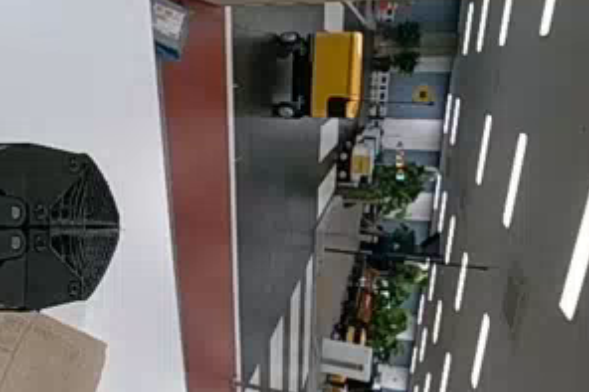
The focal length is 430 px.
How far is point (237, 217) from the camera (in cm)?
337.9
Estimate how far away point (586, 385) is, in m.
3.385
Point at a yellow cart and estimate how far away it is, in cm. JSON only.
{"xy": [337, 74], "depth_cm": 376.5}
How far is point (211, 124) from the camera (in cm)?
276.2
